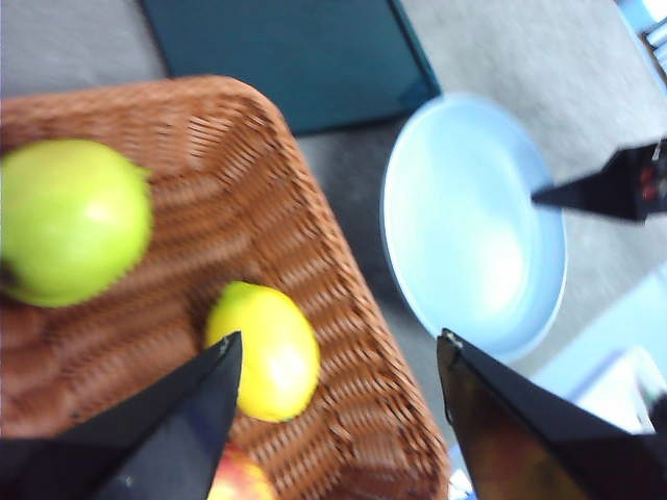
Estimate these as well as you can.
**Question:** My fingers vs the basket at (345, 313): how far apart, left to right?
**Answer:** 0.1 in to the right

**Question:** How far should the end effector advance along its axis to be level with the basket at (345, 313)?
**Answer:** approx. 5.9 in

